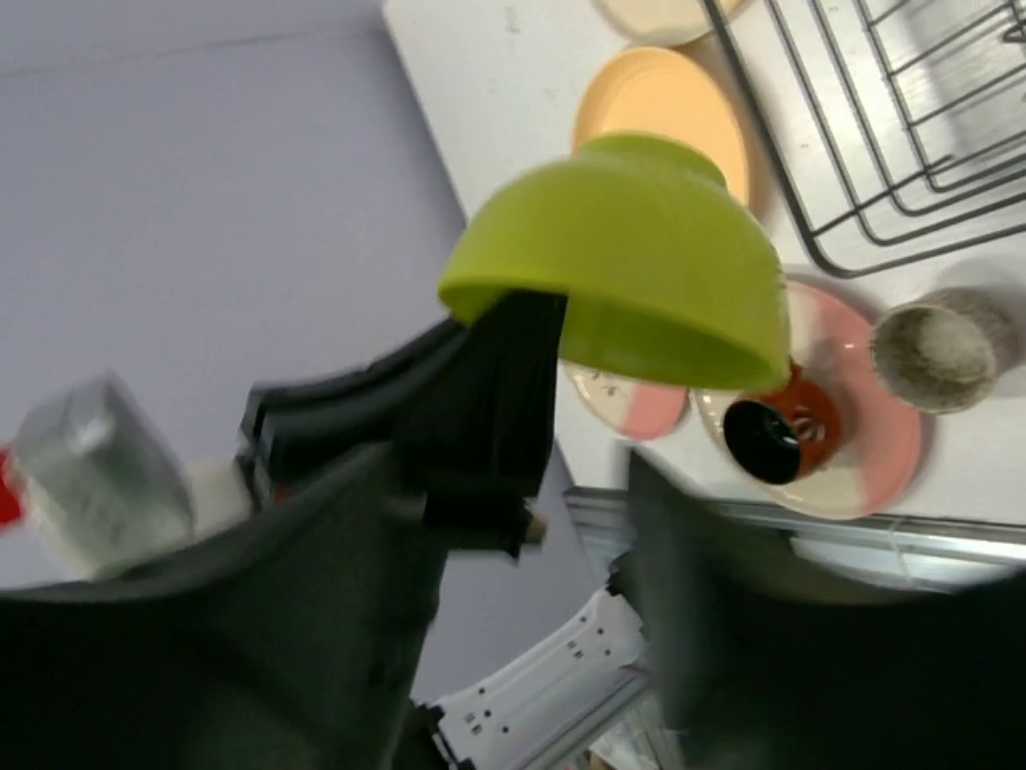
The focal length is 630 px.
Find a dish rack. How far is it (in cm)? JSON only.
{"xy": [888, 119], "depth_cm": 37.9}
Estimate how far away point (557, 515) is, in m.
0.933
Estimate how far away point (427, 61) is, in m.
0.796
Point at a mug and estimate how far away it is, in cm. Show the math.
Pixel: (781, 433)
Edge pixels: (738, 461), (829, 398)
Apparent size = √((829 − 738)² + (461 − 398)²) = 111 px
Physical size ≈ 8.6 cm
Depth = focal length × physical size ÷ apparent size = 630 × 8.6 ÷ 111 = 48.8 cm
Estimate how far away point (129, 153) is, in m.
0.730
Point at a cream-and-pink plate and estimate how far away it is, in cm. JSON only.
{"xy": [638, 409], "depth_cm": 69.4}
